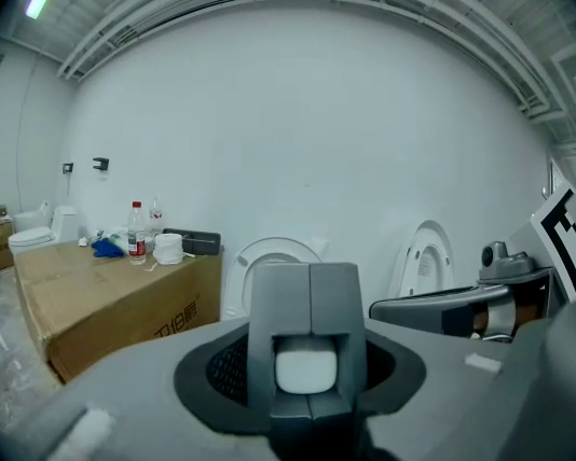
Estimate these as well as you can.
Quick check: how far is the spot at [441, 168] from the point at [304, 373] in centimeters? Just the number.

115.3

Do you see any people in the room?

No, I don't see anyone in the room.

The spot at [221, 254] is how far from the camera in centimeters? Just the number.

83.4

Quick one: the point at [304, 373] nearer the lens than the spot at [441, 168]? True or false?

True

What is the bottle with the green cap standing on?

The bottle's cap is red, not green; it's on a cardboard box.

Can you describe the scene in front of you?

I see a room with a plain pale wall and pipes running along the ceiling. On the left, a large cardboard box holds a plastic bottle, a white roll and some other small items, with a white toilet behind it. My gripper is in the middle, with raised toilet seats or lids beyond it and a grey device on the right.

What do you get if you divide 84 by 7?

Dividing 84 by 7 gives 12.

